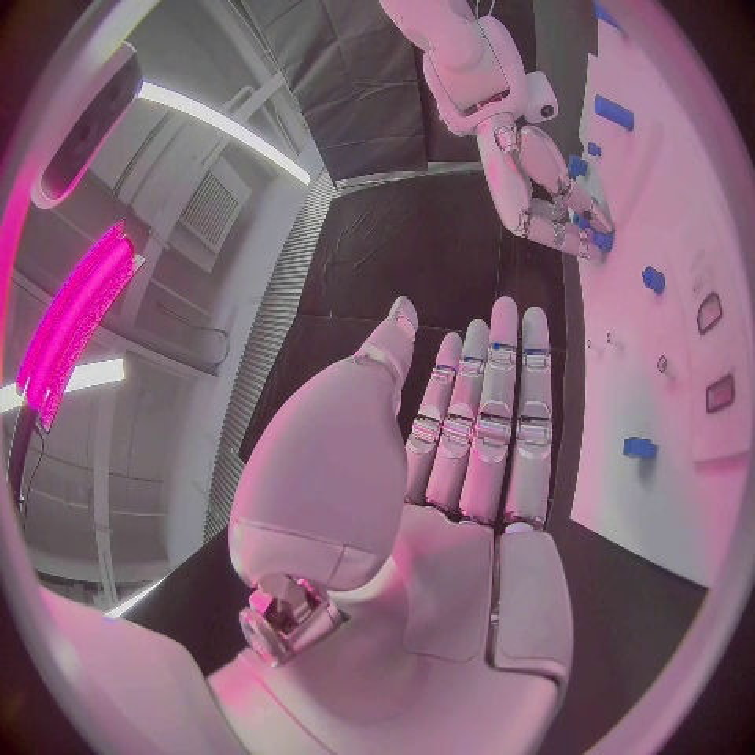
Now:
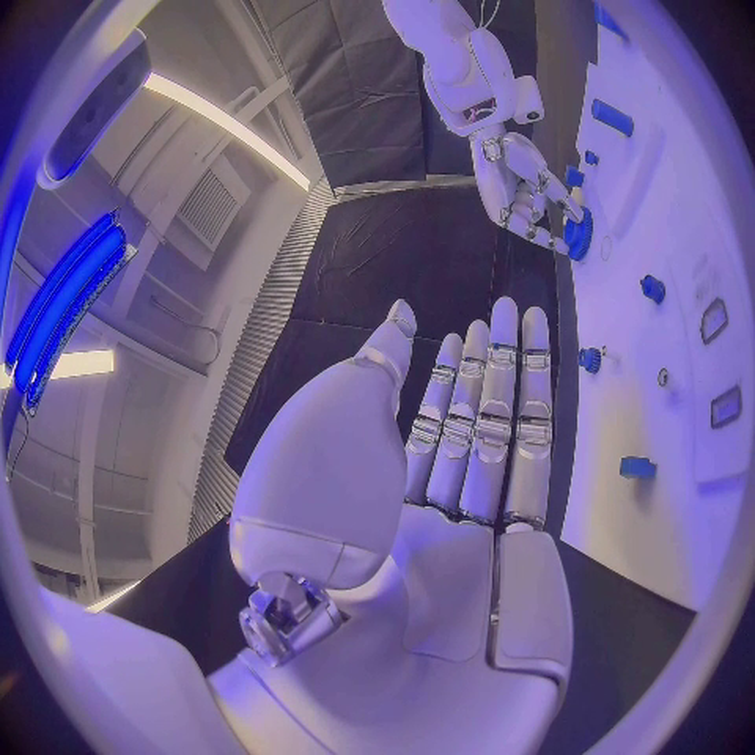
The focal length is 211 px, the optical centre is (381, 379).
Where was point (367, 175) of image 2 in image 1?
[368, 166]
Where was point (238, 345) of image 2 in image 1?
[247, 344]
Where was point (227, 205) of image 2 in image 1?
[228, 206]
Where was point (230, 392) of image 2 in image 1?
[241, 390]
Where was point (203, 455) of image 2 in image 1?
[217, 454]
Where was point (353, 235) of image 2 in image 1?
[357, 227]
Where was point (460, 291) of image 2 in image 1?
[466, 279]
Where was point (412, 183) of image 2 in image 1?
[414, 172]
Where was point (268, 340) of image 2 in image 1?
[276, 337]
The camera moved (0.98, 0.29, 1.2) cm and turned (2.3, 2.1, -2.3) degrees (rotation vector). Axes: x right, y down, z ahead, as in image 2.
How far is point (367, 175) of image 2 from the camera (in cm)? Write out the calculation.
Match in image 1: (368, 166)
Lens distortion: small
Corrected for the turn = (368, 166) rotated by (-2.3, -2.1, 2.3) degrees = (369, 182)
Disparity in y = 182 - 175 = 7 px, too small to triangulate
Depth: about 110.0 cm
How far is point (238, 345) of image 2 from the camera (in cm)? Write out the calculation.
Match in image 1: (247, 344)
Lens distortion: too large to triangulate
Depth: about 129.3 cm
